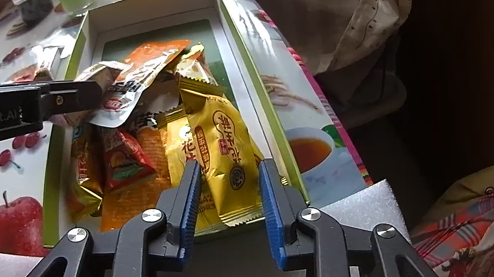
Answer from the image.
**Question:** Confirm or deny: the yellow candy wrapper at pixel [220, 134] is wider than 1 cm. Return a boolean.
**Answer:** true

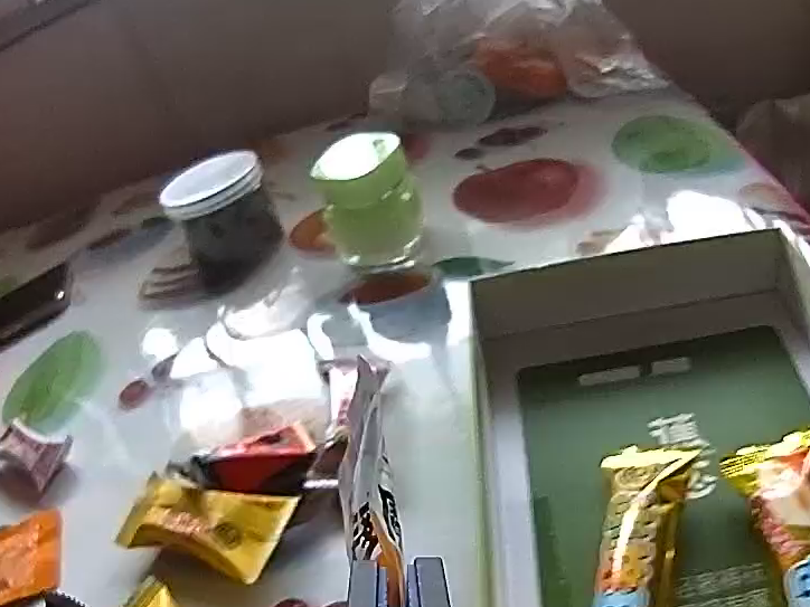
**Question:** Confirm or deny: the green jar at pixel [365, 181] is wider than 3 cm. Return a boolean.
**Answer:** true

